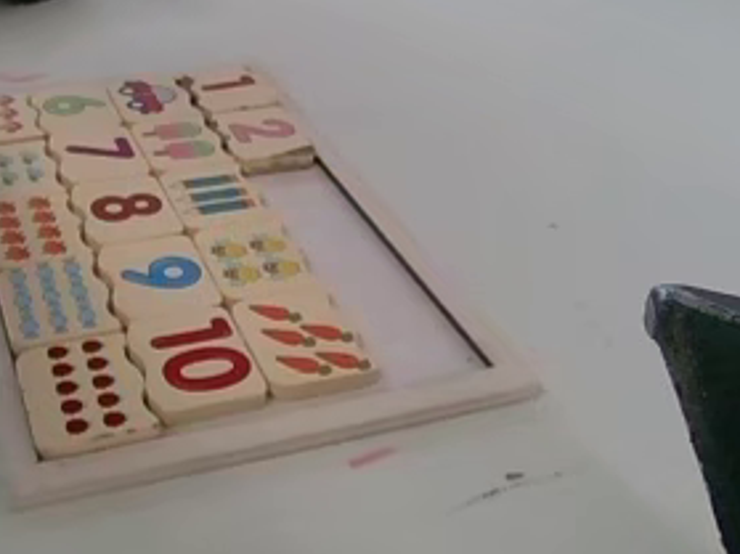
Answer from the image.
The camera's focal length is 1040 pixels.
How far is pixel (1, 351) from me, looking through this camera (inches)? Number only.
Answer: 9.8
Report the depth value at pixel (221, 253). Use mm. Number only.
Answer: 290
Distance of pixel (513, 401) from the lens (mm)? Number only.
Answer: 261
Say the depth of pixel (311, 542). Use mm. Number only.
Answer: 217
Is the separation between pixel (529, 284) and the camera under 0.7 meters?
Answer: yes
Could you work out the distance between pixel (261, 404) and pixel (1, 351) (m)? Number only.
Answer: 0.067
